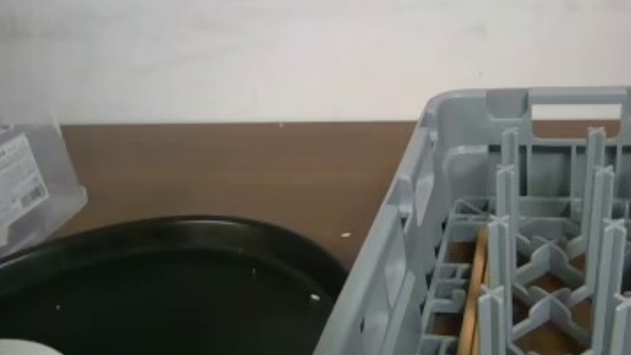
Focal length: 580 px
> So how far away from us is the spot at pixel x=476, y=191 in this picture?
16.9 in
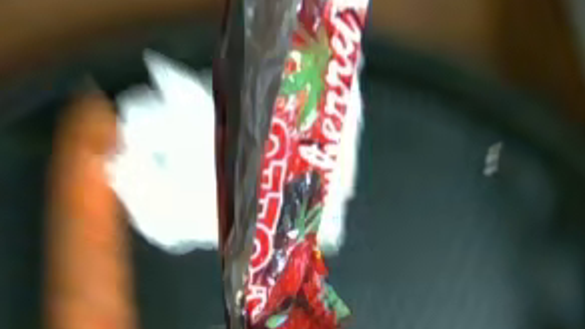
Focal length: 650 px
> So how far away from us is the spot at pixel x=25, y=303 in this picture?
8.6 in
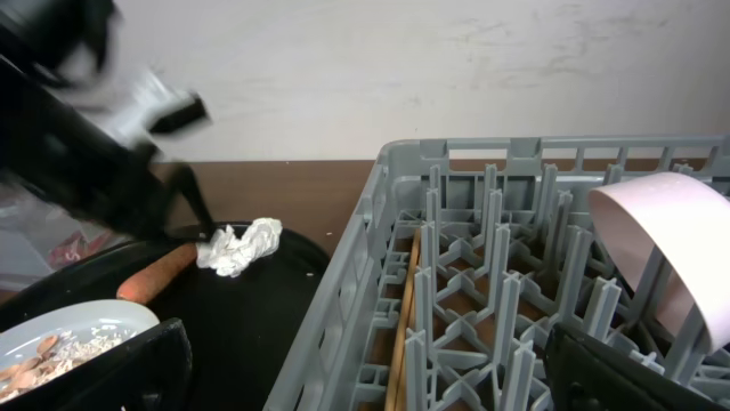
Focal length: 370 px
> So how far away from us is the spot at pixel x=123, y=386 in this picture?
2.8 in
